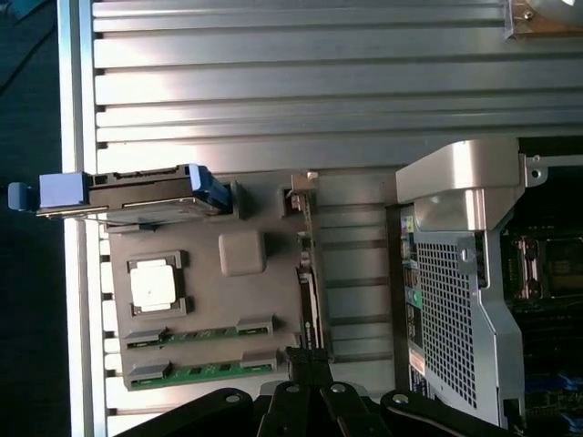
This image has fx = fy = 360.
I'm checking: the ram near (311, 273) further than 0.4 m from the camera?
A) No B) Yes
A
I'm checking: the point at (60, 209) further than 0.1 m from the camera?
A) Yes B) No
A
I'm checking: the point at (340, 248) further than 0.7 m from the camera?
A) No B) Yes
A
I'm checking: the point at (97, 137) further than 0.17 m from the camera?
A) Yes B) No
A
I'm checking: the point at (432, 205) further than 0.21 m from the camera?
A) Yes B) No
A
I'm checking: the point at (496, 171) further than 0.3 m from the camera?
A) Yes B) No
B
